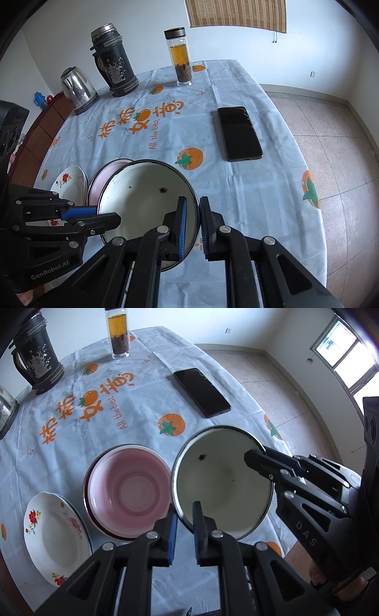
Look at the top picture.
Operator: What distance is there between the black phone at (239,133) and the bowl at (144,196) (centimeters)?
Robot: Approximately 24 cm.
Operator: Estimate the distance from the camera to the black thermos at (114,61). Use centimeters.
Robot: Approximately 39 cm.
Operator: Determine whether the black phone at (239,133) is positioned at a distance of less than 20 cm from the camera. True or false?
Robot: False.
Operator: camera to the spot at (167,177) distance pls
Use centimeters.
Robot: Approximately 15 cm.
Operator: Say how far the spot at (227,140) is from the spot at (228,121). Use centimeters.
Robot: Approximately 6 cm.
